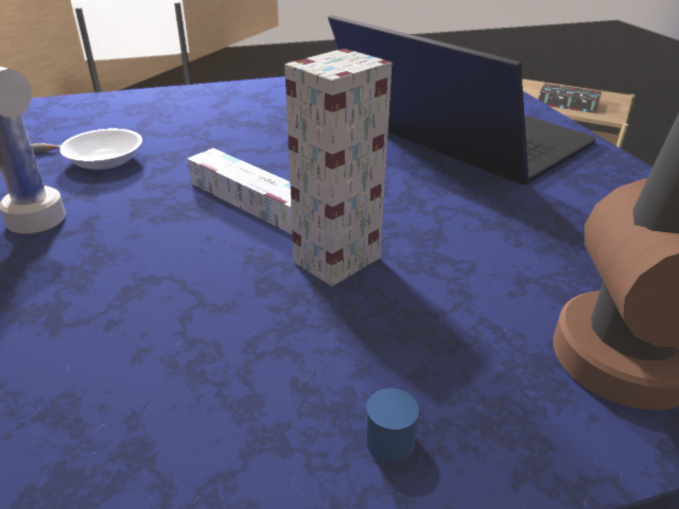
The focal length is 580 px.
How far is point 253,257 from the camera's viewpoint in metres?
0.665

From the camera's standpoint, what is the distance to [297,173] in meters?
0.583

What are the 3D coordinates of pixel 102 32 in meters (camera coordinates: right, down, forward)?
(-0.962, -0.902, 2.335)

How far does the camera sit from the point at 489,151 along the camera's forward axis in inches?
32.10

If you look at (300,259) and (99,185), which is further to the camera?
(99,185)

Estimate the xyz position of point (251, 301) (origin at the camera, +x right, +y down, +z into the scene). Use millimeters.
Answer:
(-91, 49, 599)

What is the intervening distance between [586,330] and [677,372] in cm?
7.7

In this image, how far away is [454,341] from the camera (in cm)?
55.2

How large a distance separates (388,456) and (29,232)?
0.518m

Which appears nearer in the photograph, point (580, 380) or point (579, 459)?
point (579, 459)

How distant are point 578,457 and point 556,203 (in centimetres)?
41.5

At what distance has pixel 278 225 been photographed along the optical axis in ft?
2.347

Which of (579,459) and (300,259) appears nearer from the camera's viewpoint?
(579,459)

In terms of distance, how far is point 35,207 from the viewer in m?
0.686

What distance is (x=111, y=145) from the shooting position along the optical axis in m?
0.895

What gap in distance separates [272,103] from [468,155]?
1.350 feet

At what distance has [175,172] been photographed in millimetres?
842

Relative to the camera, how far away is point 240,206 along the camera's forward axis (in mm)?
754

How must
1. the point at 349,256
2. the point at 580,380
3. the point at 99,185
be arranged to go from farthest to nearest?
the point at 99,185 → the point at 349,256 → the point at 580,380

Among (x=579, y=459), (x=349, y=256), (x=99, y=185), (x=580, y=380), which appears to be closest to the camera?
(x=579, y=459)

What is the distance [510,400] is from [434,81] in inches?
18.35

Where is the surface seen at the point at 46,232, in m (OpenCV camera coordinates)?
(-0.359, -0.027, 0.704)

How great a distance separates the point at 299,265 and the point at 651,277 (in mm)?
358
